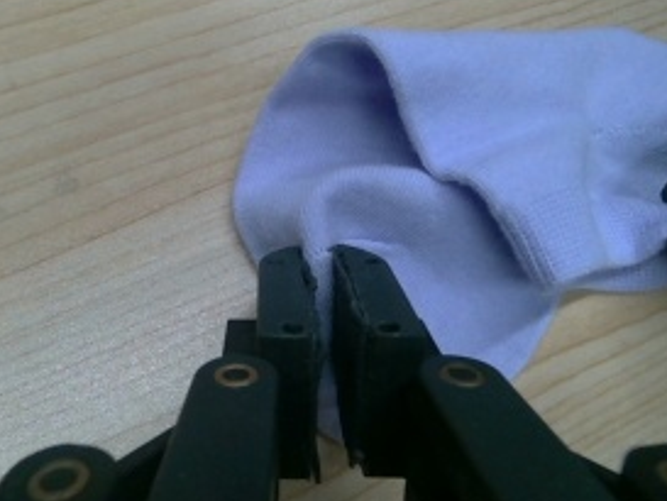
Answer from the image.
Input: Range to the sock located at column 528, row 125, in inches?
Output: 4.2 inches
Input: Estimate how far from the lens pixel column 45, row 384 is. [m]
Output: 0.099 meters
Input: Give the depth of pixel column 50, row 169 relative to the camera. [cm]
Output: 11.5 centimeters
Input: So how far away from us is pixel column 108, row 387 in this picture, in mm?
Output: 101 millimeters
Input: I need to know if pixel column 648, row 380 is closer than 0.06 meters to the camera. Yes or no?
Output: no
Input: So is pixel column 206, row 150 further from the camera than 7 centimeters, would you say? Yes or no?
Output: yes
